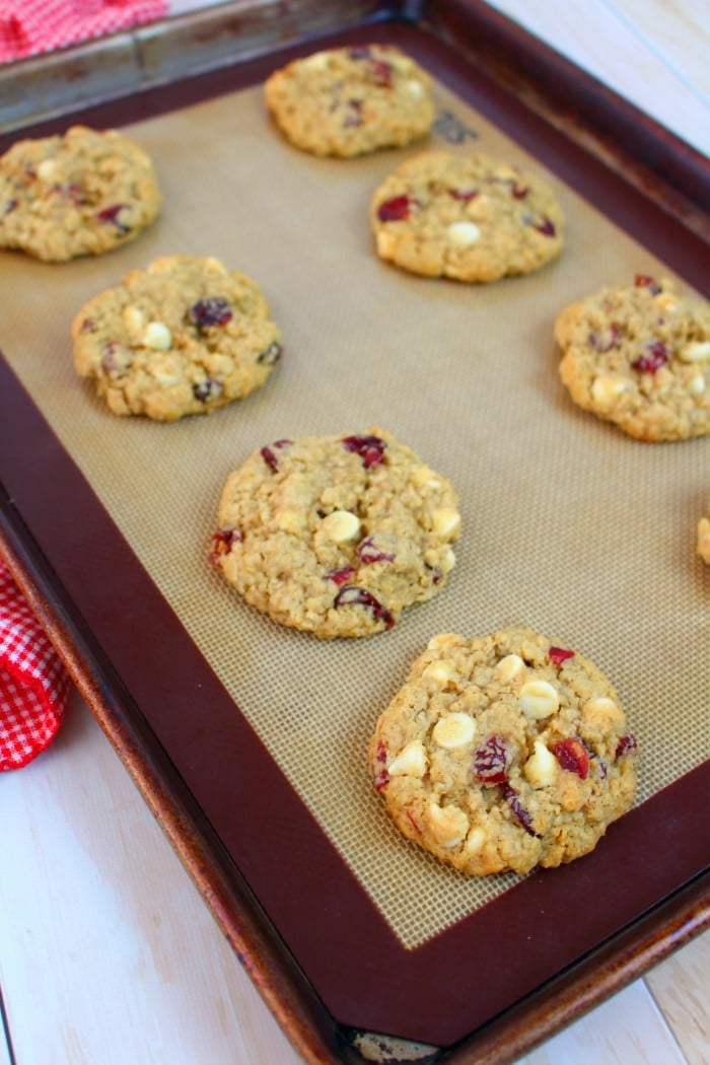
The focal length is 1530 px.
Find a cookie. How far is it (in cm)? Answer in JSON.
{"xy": [503, 754], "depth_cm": 42.3}
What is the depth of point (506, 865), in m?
0.410
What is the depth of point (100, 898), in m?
0.438
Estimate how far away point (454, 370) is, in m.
0.545
